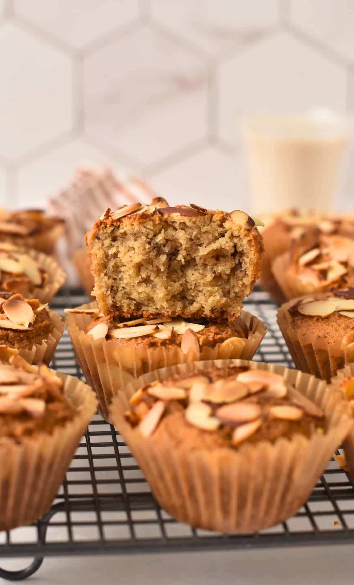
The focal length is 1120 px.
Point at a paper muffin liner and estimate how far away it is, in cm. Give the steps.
Pixel: (144, 359)
Edges: (79, 362), (260, 341)
Span in pixels = sqrt((260 - 79)**2 + (362 - 341)**2) = 182 px
Actual span ~ 6.4 cm
Depth = focal length * actual span / span in pixels = 1120 * 6.4 / 182 = 39.4 cm
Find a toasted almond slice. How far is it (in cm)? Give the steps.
Pixel: (132, 331)
Edges: (91, 330), (157, 328)
Span in pixels = sqrt((157 - 91)**2 + (330 - 328)**2) = 66 px
Actual span ~ 2.3 cm
Depth = focal length * actual span / span in pixels = 1120 * 2.3 / 66 = 39.0 cm
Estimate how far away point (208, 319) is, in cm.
40.2
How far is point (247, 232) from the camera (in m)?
0.384
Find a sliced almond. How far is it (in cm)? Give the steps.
Pixel: (238, 413)
Edges: (215, 414), (260, 411)
Span in pixels = sqrt((260 - 215)**2 + (414 - 411)**2) = 45 px
Actual span ~ 1.4 cm
Depth = focal length * actual span / span in pixels = 1120 * 1.4 / 45 = 34.8 cm
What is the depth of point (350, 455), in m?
0.356
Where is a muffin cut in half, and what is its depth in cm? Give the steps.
Pixel: (173, 261)
Edges: (91, 261), (259, 263)
Span in pixels = sqrt((259 - 91)**2 + (263 - 261)**2) = 168 px
Actual span ~ 5.9 cm
Depth = focal length * actual span / span in pixels = 1120 * 5.9 / 168 = 39.3 cm
